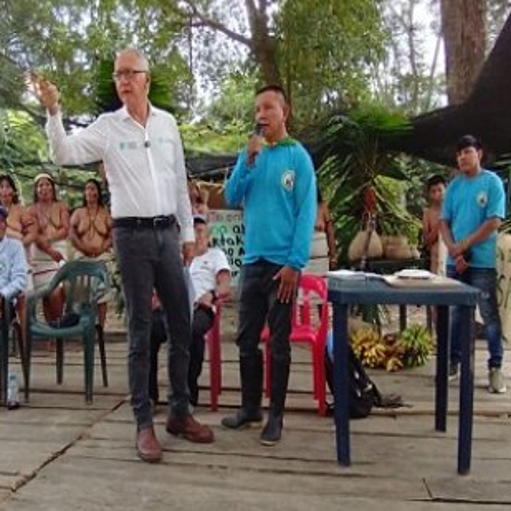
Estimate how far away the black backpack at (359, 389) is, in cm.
378.3
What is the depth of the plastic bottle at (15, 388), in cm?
405.7
